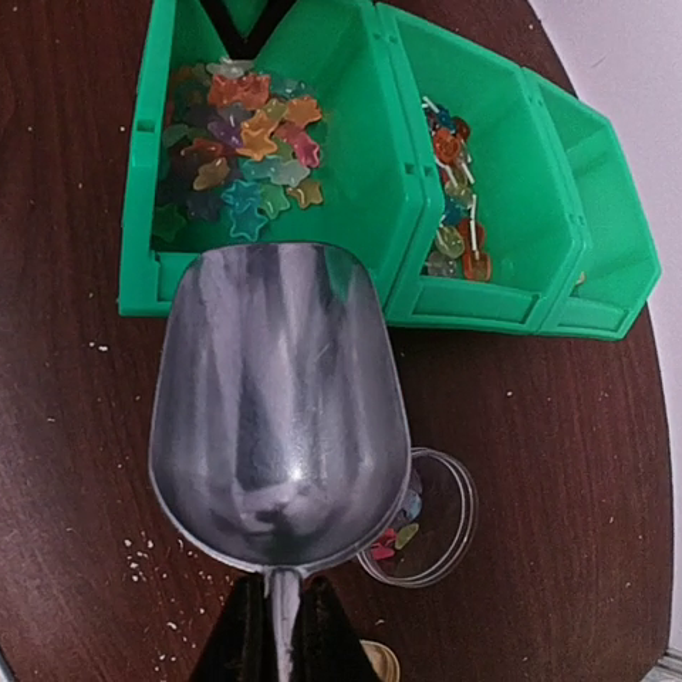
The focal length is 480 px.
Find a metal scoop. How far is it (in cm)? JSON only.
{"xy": [279, 451], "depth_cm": 8.9}
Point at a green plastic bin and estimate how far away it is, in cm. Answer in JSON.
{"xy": [620, 266], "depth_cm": 30.9}
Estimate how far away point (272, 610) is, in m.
0.077
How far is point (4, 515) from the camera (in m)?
0.236
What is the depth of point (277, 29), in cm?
24.1
